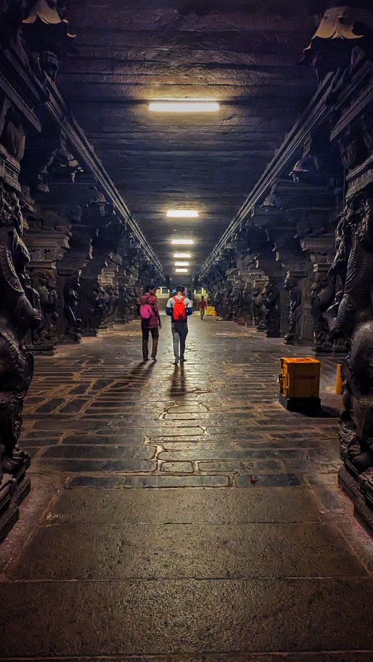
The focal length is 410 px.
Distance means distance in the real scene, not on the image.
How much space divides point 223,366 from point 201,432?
4238 millimetres

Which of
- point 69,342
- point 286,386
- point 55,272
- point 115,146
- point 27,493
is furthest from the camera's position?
point 69,342

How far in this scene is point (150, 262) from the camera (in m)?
27.8

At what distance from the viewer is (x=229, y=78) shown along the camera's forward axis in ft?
16.4

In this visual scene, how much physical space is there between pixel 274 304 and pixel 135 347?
5245 mm

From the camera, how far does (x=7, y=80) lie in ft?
9.43

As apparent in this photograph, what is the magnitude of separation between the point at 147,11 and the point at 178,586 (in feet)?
14.8

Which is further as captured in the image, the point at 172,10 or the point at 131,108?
the point at 131,108

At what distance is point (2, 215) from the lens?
115 inches

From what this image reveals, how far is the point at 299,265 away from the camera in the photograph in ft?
38.0

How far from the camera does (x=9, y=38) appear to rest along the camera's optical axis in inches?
101

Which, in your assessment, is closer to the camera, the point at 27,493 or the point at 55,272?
the point at 27,493

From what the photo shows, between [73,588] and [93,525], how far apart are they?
585 millimetres

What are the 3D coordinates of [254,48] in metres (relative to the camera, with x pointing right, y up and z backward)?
(0.68, 2.77, -4.25)

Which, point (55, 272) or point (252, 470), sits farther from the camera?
point (55, 272)

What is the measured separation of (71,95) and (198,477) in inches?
190

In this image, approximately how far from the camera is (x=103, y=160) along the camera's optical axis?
8.23 meters

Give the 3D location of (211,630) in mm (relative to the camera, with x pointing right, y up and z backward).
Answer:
(112, -1322, -1712)

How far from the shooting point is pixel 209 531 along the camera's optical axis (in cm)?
247

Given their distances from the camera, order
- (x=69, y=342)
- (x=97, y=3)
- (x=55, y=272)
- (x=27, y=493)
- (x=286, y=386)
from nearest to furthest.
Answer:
(x=27, y=493) < (x=97, y=3) < (x=286, y=386) < (x=55, y=272) < (x=69, y=342)

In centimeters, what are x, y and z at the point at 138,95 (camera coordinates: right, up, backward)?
(-60, 296, -542)

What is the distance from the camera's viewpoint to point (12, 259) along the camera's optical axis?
10.3 feet

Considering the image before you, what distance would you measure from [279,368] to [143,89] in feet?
17.3
